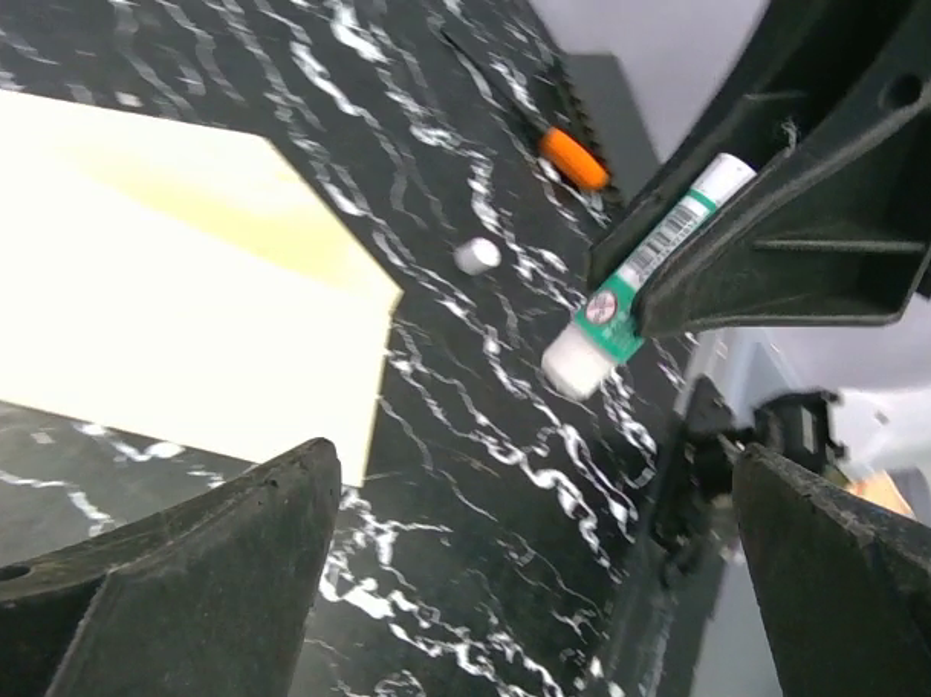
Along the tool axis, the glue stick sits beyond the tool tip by 38mm.
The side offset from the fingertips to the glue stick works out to 17mm right.
